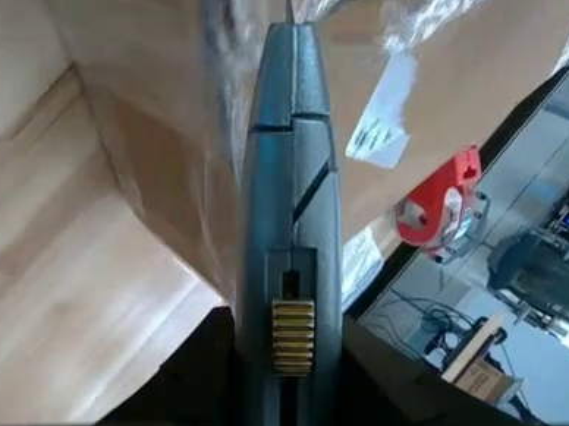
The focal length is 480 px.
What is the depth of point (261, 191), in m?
0.080
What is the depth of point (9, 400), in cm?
25.3
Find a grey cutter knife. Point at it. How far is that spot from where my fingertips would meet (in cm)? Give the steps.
Where the fingertips would meet: pixel (280, 331), depth ≈ 10.9 cm
Grey cutter knife: pixel (283, 207), depth ≈ 7.9 cm
Ahead = object depth − fingertip depth = 7.9 − 10.9 = -3.0 cm
Right of the fingertips ≈ -0.2 cm
Down from the fingertips ≈ -2.6 cm
Straight-line distance = √(ahead² + right² + down²) = √((-3.0)² + (-0.2)² + (-2.6)²) = 4.0 cm
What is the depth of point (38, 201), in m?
0.199
